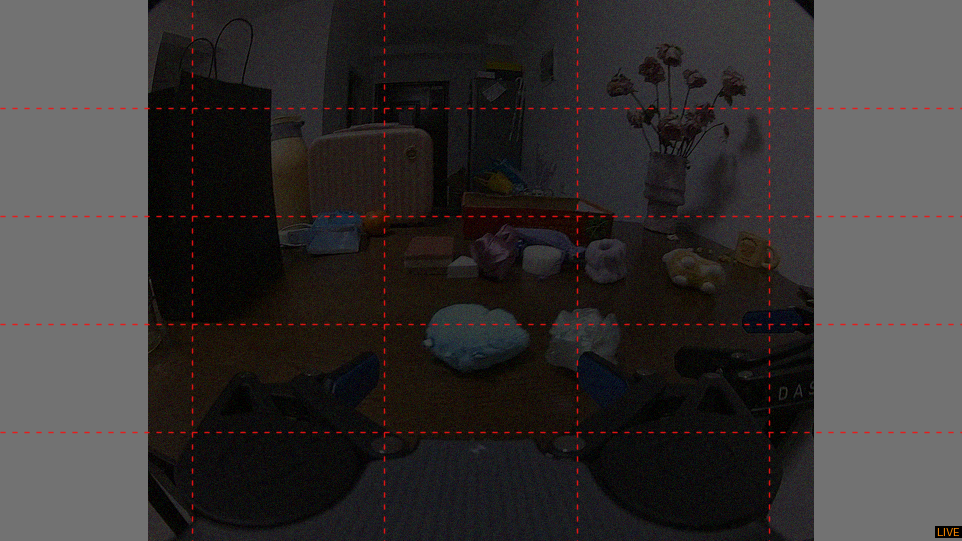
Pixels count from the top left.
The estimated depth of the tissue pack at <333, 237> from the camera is 0.523 m.
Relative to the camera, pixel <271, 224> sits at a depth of 0.467 m.
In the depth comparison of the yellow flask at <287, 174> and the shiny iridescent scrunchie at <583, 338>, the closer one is the shiny iridescent scrunchie.
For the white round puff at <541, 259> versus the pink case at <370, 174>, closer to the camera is the white round puff.
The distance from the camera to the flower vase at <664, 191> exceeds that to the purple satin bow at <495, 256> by 0.337 m.
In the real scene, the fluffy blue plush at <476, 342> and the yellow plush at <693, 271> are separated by 0.387 m, point to point.
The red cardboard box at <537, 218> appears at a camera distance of 0.623 m.
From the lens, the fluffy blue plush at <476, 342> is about 0.246 m away.
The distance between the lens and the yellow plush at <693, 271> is 0.412 m.
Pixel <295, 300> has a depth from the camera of 0.364 m.
